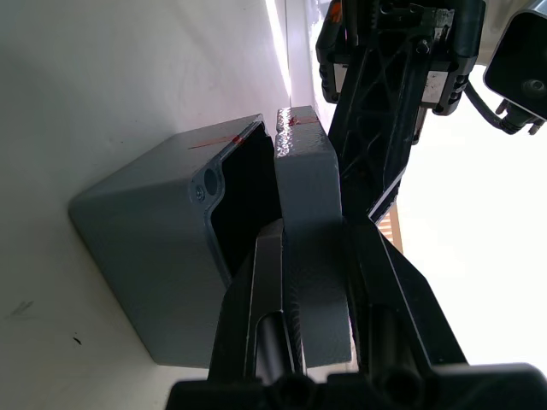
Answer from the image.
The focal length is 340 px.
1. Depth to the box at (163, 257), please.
~10 cm
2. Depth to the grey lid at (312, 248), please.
~9 cm
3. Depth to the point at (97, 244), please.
~11 cm
